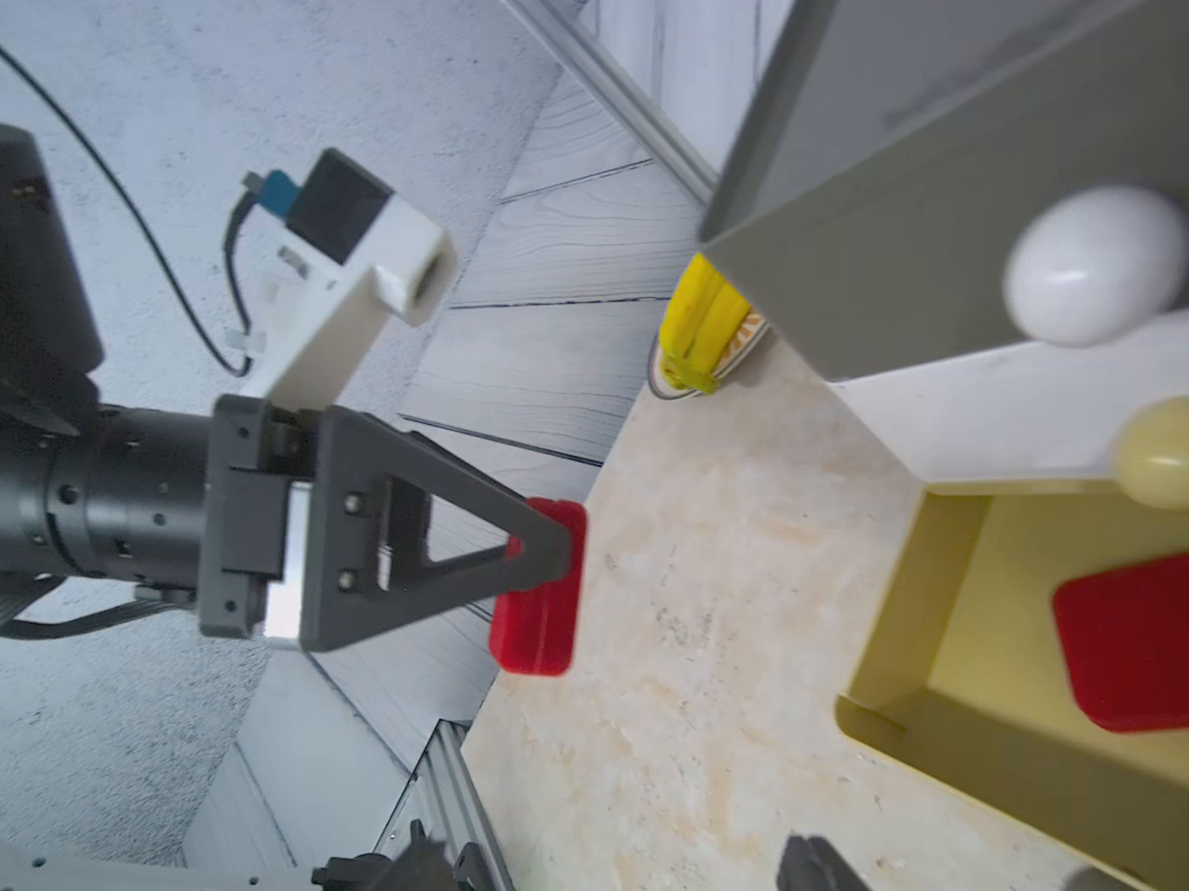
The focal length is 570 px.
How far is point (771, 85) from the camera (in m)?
0.188
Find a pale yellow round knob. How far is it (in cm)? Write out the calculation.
Position in the image: (1186, 454)
Opposite edges: (1186, 396), (1186, 507)
Size in pixels = 507 - 396 = 111 px
Physical size ≈ 2.7 cm
Distance from the camera = focal length · physical size / size in pixels = 570 · 2.7 / 111 = 13.9 cm
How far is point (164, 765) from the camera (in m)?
0.692
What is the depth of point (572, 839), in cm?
44.1
